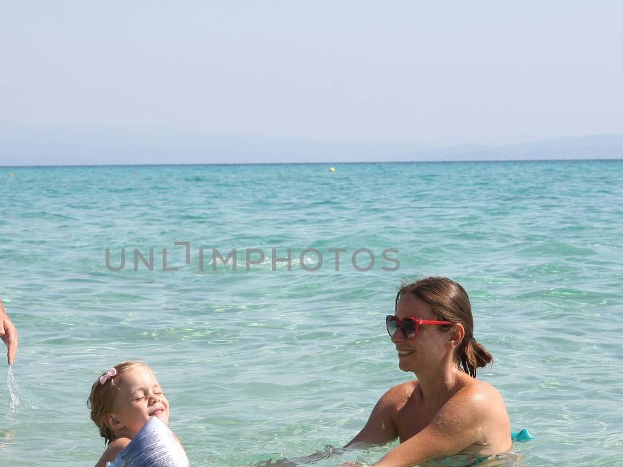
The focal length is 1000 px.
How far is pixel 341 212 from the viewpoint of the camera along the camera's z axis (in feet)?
85.5

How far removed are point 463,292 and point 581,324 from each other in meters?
4.72

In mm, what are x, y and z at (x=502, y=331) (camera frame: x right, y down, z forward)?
(1539, 791, 8202)

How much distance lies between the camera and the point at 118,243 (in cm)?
1725

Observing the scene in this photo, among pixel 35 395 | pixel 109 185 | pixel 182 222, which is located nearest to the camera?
pixel 35 395

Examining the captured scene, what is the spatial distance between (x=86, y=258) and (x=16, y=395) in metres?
8.65

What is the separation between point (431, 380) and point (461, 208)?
71.9 feet

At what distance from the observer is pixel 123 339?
821 centimetres

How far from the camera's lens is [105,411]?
400 cm

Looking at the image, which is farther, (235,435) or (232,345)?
(232,345)

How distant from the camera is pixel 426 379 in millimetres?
4152

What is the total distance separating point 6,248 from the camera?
52.6 feet

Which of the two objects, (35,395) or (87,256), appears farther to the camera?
(87,256)

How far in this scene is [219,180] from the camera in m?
66.5

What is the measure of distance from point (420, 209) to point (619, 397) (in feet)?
66.8

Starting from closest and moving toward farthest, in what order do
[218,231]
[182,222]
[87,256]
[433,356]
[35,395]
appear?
[433,356] < [35,395] < [87,256] < [218,231] < [182,222]

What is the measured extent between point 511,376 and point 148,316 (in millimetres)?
3921

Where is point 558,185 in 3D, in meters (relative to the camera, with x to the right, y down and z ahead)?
(10.14, -1.98, 42.04)

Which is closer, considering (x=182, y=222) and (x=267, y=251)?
(x=267, y=251)

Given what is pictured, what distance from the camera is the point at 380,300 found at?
395 inches

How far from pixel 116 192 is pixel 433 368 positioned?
136 feet

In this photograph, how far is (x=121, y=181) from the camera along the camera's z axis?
2653 inches

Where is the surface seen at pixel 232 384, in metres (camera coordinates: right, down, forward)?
(-0.52, 0.99, 6.57)
